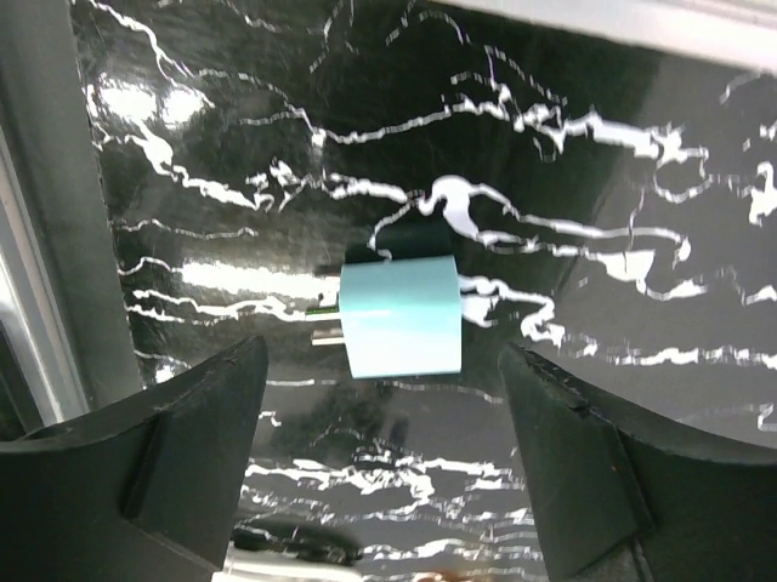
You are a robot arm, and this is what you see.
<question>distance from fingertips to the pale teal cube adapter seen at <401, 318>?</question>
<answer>2.1 cm</answer>
